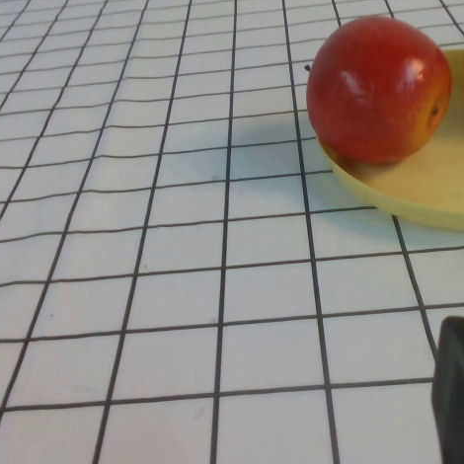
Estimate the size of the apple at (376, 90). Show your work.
True span ≈ 8.0 cm
Endpoints: (344, 156), (410, 25)
Apparent span = √((410 − 344)² + (156 − 25)²) = 147 px
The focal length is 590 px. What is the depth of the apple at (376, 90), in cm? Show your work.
Depth = focal length × true span / apparent span = 590 × 8.0 / 147 = 32.1 cm
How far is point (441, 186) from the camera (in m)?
0.347
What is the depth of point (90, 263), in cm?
34.0
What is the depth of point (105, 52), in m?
0.556
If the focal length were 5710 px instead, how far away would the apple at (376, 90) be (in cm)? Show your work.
Depth = focal length × true span / apparent span = 5710 × 8.0 / 147 = 310.7 cm
